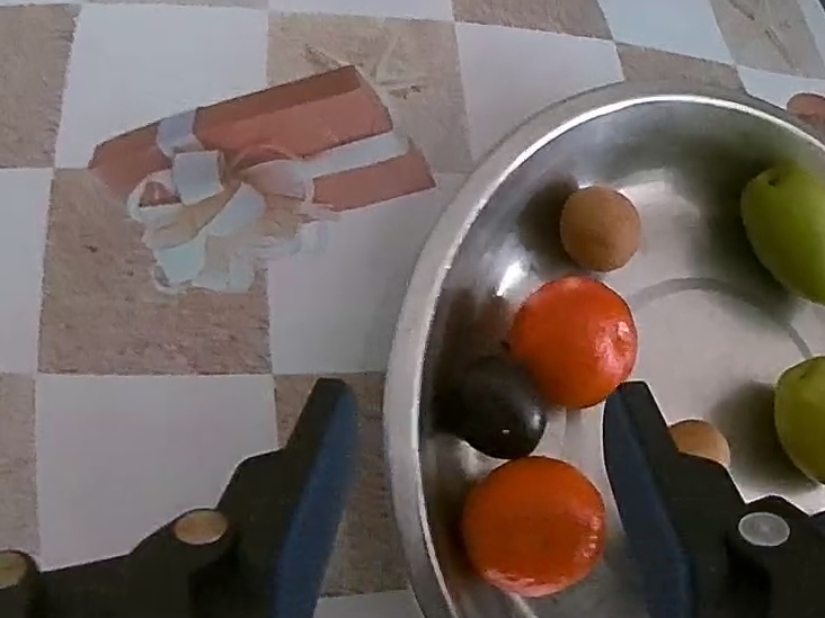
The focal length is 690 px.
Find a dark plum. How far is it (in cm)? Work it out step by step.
Location: (494, 410)
Edge pixels: (458, 375), (531, 451)
Size in the image = sqrt((531 - 458)^2 + (451 - 375)^2) = 105 px
Actual size: about 2.7 cm
Distance from the camera = focal length * actual size / size in the image = 690 * 2.7 / 105 = 17.7 cm
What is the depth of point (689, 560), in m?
0.073
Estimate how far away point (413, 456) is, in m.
0.150
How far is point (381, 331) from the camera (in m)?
0.194
